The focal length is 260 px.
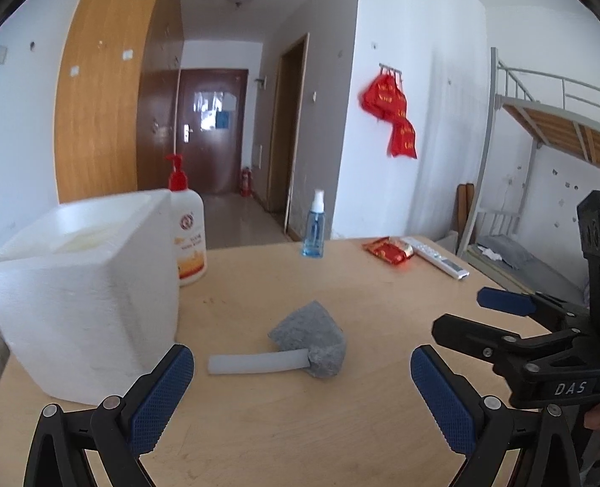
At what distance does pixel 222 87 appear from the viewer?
128.80 inches

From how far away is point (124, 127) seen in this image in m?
1.13

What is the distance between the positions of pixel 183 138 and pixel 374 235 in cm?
309.6

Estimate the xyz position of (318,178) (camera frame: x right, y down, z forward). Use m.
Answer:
(0.141, -0.498, 1.931)

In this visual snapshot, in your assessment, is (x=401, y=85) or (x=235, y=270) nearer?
(x=235, y=270)

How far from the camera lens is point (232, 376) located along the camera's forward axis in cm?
23.5

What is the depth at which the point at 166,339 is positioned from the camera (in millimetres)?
224

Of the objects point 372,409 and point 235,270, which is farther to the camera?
point 235,270

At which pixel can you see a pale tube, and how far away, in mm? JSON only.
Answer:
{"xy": [255, 364], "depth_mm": 246}

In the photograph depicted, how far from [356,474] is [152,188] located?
214.1cm

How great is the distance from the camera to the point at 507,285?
1.17 meters

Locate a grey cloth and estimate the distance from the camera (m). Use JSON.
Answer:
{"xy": [310, 343], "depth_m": 0.272}

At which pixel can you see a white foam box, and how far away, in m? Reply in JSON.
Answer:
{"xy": [85, 310], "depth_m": 0.122}

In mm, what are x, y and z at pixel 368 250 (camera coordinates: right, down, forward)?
(149, 14, 556)

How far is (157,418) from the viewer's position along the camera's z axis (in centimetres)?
6.3

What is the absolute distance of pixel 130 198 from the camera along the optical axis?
0.25 meters

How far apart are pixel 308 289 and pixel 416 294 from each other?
19.1 centimetres

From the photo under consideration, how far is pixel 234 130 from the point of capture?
363.3cm

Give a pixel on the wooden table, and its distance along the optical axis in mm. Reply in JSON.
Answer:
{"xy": [341, 449], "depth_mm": 168}

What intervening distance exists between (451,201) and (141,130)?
2621mm

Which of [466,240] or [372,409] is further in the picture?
[466,240]
